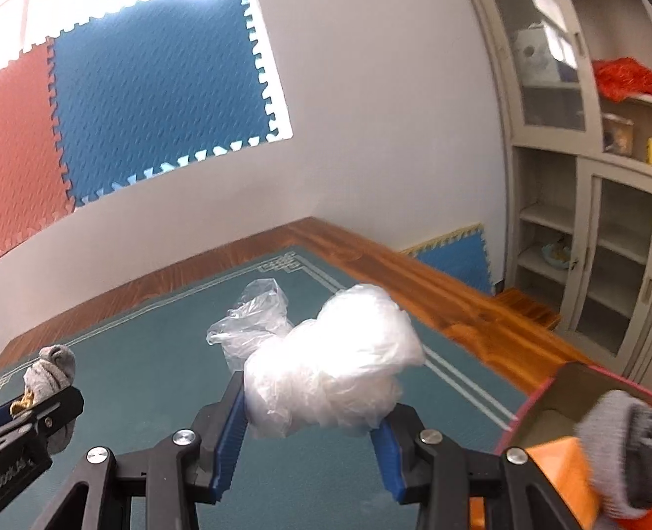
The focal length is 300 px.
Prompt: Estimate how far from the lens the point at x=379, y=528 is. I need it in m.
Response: ~0.130 meters

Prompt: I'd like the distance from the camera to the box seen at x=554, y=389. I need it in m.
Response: ~0.160 meters

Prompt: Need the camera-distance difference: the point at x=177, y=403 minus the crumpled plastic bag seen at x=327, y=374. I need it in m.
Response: ~0.169 meters

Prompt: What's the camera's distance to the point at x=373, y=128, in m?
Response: ~0.815 meters

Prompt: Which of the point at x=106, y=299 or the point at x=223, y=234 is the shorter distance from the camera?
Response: the point at x=106, y=299

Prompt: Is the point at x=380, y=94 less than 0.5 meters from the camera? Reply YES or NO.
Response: NO

